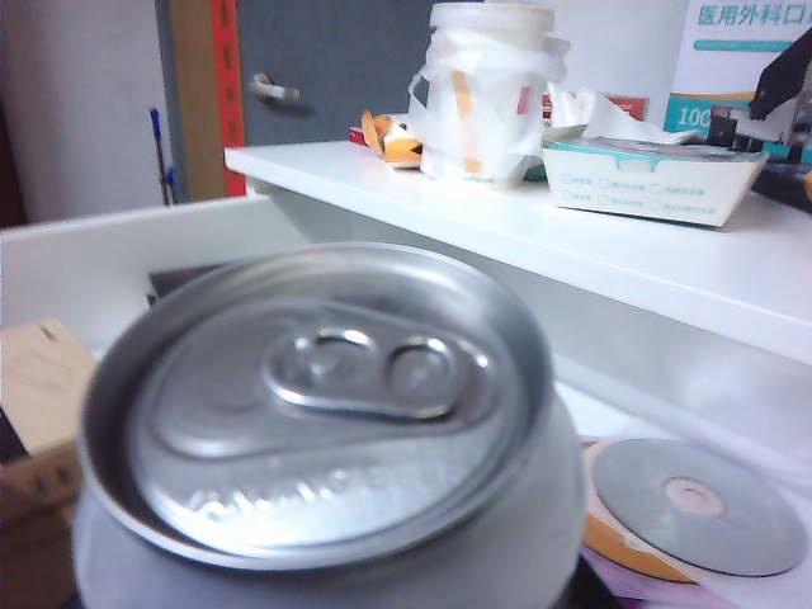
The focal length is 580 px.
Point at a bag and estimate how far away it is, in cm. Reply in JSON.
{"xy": [489, 89], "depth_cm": 41.2}
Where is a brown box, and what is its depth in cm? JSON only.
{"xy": [38, 382], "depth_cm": 32.8}
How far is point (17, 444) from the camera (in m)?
0.28
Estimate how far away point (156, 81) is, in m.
2.01
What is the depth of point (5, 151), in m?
1.71
